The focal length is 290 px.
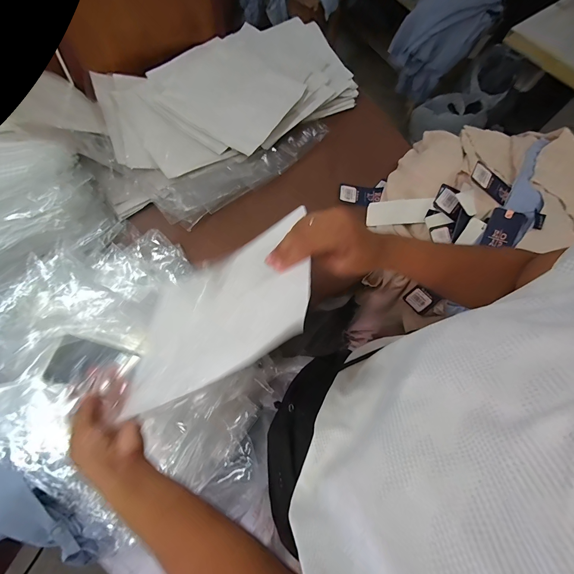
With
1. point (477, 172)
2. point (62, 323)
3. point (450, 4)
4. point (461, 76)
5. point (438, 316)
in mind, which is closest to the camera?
point (62, 323)

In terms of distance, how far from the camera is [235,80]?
0.644 meters

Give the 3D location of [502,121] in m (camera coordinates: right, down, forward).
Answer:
(1.146, -0.879, 1.556)

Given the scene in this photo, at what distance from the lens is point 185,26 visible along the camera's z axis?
2.223 ft

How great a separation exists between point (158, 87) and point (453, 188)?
64.5cm

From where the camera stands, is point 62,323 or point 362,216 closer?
point 62,323

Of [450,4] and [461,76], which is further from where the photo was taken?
[461,76]

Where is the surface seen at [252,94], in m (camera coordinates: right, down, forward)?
(-0.075, -0.418, 0.634)

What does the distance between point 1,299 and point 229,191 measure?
40.1 cm

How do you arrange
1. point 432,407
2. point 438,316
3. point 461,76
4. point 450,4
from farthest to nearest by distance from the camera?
point 461,76
point 450,4
point 438,316
point 432,407

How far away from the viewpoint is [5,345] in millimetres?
434

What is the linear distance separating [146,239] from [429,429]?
0.530 m

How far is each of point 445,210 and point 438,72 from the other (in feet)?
4.548

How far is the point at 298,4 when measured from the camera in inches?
57.41

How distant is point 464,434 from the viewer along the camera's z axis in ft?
0.586

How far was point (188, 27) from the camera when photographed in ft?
2.239

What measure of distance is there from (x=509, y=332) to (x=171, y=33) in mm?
866

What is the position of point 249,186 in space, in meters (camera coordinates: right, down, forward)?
(-0.075, -0.200, 0.579)

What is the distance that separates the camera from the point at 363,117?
2.188ft

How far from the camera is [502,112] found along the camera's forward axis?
1.524 metres

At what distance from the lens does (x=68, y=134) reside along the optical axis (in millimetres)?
469

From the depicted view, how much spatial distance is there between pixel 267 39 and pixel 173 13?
0.215 m

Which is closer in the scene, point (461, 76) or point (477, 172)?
point (477, 172)
